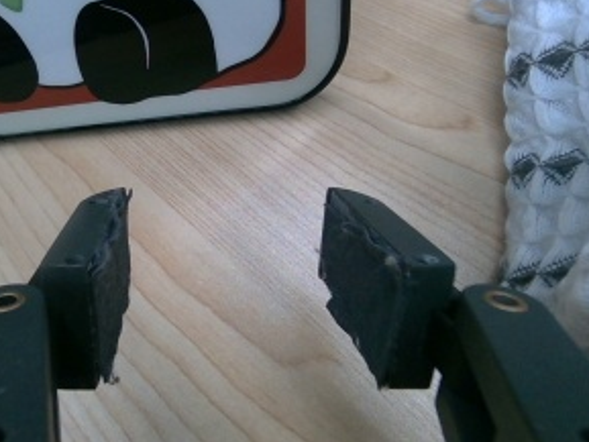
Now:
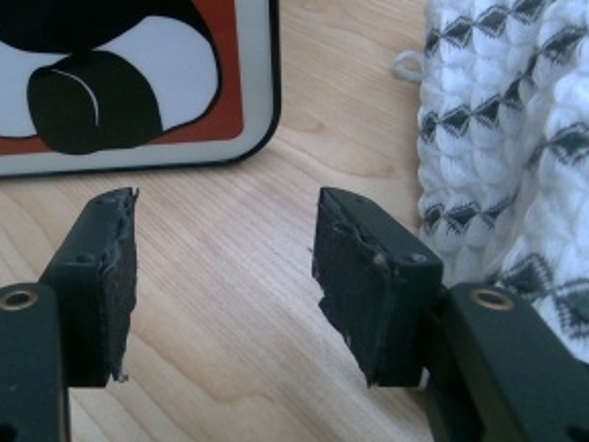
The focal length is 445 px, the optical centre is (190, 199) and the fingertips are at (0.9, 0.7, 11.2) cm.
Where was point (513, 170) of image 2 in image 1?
out of view
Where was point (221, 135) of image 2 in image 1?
[280, 75]
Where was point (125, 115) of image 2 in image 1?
[177, 55]
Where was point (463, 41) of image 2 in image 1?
out of view
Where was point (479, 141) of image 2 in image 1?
[586, 80]
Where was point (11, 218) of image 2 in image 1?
[56, 177]
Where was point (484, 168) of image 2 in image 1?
out of view
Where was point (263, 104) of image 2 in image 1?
[329, 34]
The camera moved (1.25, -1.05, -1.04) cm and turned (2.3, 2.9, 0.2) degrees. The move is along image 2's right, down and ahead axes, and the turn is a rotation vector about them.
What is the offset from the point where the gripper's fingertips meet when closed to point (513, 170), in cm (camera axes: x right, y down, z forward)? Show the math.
Same point in image 1: out of view, so can't triangulate
Depth by eye ≈ 13.2 cm
Right of the camera = (x − centre x) × depth ÷ focal length = (513 − 190) × 13.2 ÷ 445 = 9.6 cm
Down from the camera = (y − centre y) × depth ÷ focal length = (170 − 199) × 13.2 ÷ 445 = -0.9 cm
From the fingertips = (right, down, depth) − fingertips = (9.6, -0.9, 13.2) − (0.9, 0.7, 11.2) = (8.7, -1.6, 2.0) cm
If I closed now, would that point be between the fingertips? no
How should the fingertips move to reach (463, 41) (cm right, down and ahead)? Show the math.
Same point in image 1: out of view, so can't triangulate
Depth by eye ≈ 15.8 cm
Right of the camera = (x − centre x) × depth ÷ focal length = (463 − 190) × 15.8 ÷ 445 = 9.7 cm
Down from the camera = (y − centre y) × depth ÷ focal length = (41 − 199) × 15.8 ÷ 445 = -5.6 cm
From the fingertips = (right, down, depth) − fingertips = (9.7, -5.6, 15.8) − (0.9, 0.7, 11.2) = (8.8, -6.3, 4.6) cm
If I closed now, would that point be between the fingertips? no
